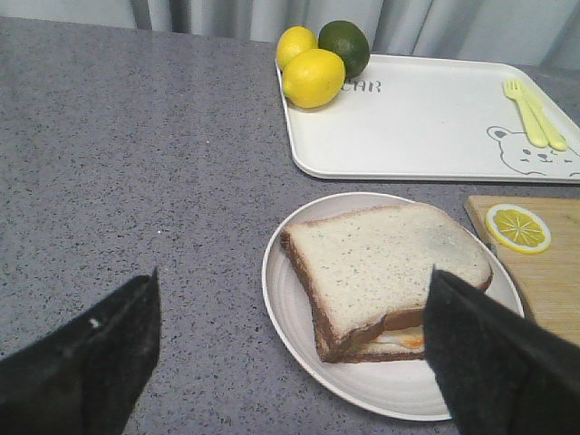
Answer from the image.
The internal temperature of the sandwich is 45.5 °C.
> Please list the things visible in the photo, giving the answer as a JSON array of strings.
["sandwich", "round plate", "white tray", "yellow lemons", "dark green fruit", "lemon slice", "wooden board", "yellow fork and knife", "speckled countertop"]
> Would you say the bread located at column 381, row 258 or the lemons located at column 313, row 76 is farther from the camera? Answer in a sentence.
Of the two, the bread located at column 381, row 258 and the lemons located at column 313, row 76, the farther is the lemons.
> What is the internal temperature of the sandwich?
The internal temperature of the sandwich is 45.5 °C.
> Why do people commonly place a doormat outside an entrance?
A doormat allows people to wipe dirt and moisture from their shoes before they enter.
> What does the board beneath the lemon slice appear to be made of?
It appears to be wood.
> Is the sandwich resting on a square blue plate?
No, the sandwich is resting on a round white plate.
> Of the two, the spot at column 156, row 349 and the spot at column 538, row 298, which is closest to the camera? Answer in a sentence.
Looking at the spot at column 156, row 349 and the spot at column 538, row 298, what sits nearer the lens is the spot at column 156, row 349.
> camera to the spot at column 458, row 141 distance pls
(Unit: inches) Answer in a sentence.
The z-distance from the camera to the spot at column 458, row 141 is 20.9 inches.
